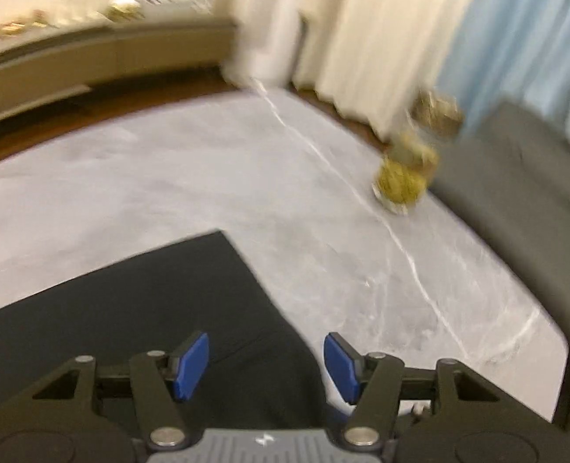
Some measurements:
### Find out if the spot at pixel [439, 121] is farther than 200 millimetres from the camera
Yes.

### Which sits further from the lens, the jar at [402, 178] or the grey seat at [527, 186]?
It would be the grey seat.

### Estimate the camera's range to the spot at pixel [97, 166].
Roughly 343 millimetres from the viewpoint.

### Need to know if the spot at pixel [519, 159] is further from the camera than the garment at [89, 318].
Yes.

### dist the garment at [89, 318] to the jar at [402, 178]?
Around 362 millimetres, point to point.

### Depth estimate for the spot at pixel [452, 305], please.
Around 319 millimetres.

